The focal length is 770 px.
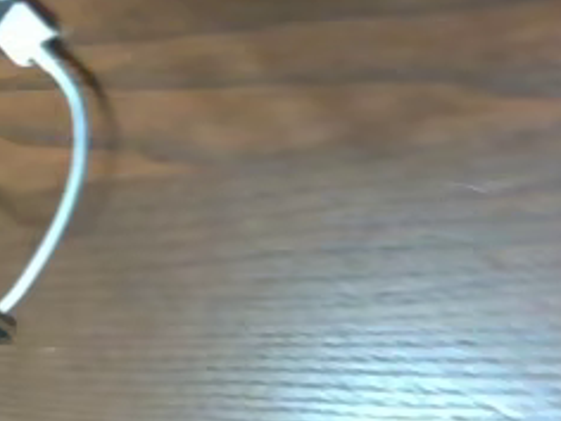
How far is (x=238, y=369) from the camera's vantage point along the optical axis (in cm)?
22.0

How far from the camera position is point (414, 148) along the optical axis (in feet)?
0.645

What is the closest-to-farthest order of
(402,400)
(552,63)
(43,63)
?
(552,63), (402,400), (43,63)

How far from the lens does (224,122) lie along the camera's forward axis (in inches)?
8.32

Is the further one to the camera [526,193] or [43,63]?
[43,63]

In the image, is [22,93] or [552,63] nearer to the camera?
[552,63]

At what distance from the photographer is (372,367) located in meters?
0.207

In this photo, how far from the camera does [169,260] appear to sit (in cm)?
22.3

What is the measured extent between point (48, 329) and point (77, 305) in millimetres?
15

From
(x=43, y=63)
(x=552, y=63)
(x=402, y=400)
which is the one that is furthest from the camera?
(x=43, y=63)

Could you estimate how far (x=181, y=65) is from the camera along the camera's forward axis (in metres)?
0.213

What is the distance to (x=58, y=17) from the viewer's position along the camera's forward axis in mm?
224

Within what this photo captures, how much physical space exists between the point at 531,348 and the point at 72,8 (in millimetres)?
150

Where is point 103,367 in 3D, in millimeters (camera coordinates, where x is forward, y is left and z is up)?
(236, 55, -49)

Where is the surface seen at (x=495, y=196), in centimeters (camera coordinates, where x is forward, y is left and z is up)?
(19.2, -4.7, 0.3)

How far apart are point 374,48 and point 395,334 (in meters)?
0.069

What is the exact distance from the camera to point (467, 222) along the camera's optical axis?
19.5 centimetres

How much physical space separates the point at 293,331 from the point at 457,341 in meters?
0.041

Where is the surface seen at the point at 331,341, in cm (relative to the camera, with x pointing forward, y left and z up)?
(21.0, -1.3, -3.4)

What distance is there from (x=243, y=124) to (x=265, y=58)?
1.7 centimetres

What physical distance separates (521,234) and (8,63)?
151 mm

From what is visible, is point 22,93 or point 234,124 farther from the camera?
point 22,93

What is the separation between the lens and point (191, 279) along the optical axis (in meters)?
0.221
